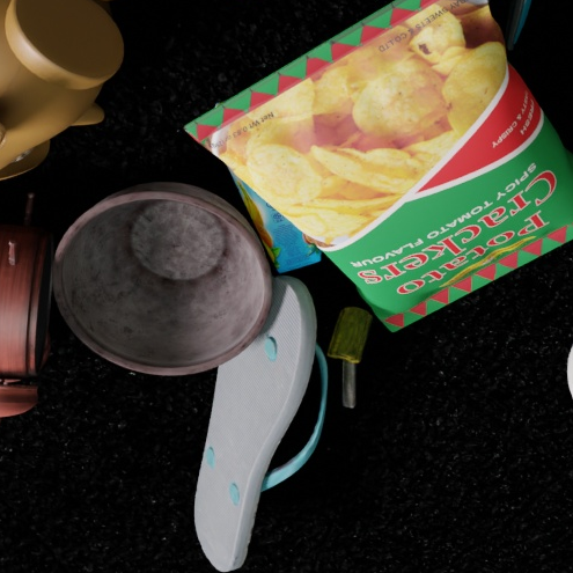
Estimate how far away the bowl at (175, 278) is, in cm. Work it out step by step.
Opposite edges: (50, 278), (273, 278)
Actual size ≈ 15.5 cm
Size in pixels = 273 − 50 = 223 px
Focal length ≈ 1060 px
Depth = focal length × actual size ÷ size in pixels = 1060 × 15.5 ÷ 223 = 73.7 cm
